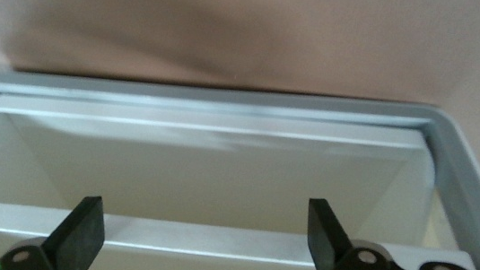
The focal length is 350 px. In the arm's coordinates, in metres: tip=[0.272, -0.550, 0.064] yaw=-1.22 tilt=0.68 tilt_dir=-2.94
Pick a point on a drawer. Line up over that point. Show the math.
Drawer: at (207, 135)
Going straight down, the gripper lands at: (206, 217)
Gap right in the picture ≈ -0.007 m
Gap up in the picture ≈ -0.001 m
Picture right, in the arm's axes = (cos(yaw), sin(yaw)) = (cos(-1.22), sin(-1.22)) = (0.344, -0.939)
Picture up, in the arm's axes = (-sin(yaw), cos(yaw)) = (0.939, 0.344)
Move = gap right × picture right + gap up × picture up = -0.007 × (0.344, -0.939) + (-0.001) × (0.939, 0.344) = (-0.003, 0.006) m
Target = tip + move = (0.272, -0.550) + (-0.003, 0.006) = (0.269, -0.544) m
Length of the move = √((-0.003)² + 0.006²) = 0.007 m
Already lined up (within 0.02 m)? 0.007 < 0.02, so yes
